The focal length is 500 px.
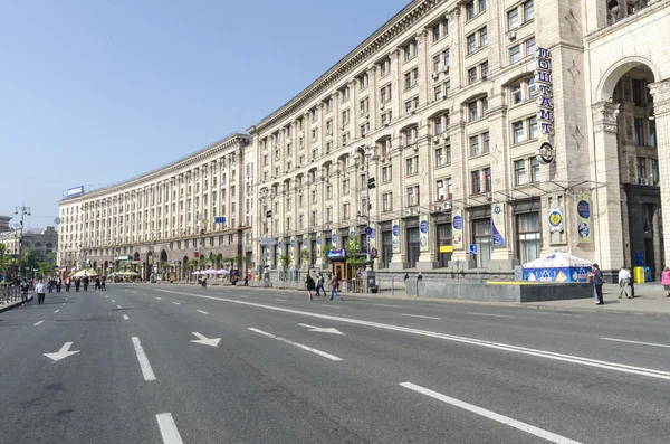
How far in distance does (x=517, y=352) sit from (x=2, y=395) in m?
8.03

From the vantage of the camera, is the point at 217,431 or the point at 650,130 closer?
the point at 217,431

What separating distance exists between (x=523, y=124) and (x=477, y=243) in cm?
1020

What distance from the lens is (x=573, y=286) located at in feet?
83.4

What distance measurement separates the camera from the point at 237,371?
25.4 feet

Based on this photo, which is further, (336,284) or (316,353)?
(336,284)

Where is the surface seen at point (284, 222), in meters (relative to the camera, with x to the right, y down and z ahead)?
(-7.58, 0.00, 73.94)

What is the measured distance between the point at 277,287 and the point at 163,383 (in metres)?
49.0

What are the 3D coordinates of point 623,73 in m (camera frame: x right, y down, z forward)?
(20.10, -10.34, 34.50)

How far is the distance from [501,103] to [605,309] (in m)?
23.1

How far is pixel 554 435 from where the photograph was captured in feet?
14.7

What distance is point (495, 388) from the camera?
246 inches

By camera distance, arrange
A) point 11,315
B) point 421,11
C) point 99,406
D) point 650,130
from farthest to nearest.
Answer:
point 421,11 > point 650,130 > point 11,315 > point 99,406

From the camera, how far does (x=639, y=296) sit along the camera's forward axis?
1013 inches

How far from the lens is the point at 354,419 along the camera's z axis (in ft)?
16.8

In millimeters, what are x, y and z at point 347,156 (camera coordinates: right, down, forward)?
(1535, -7874, 59219)

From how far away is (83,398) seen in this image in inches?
248

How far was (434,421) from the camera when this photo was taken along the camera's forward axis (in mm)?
4992

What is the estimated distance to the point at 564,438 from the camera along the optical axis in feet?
14.4

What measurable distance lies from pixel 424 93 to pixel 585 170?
687 inches

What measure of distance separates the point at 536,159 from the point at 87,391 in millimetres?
35535

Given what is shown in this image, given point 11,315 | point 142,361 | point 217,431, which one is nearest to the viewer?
point 217,431

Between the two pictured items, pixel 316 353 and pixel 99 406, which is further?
pixel 316 353
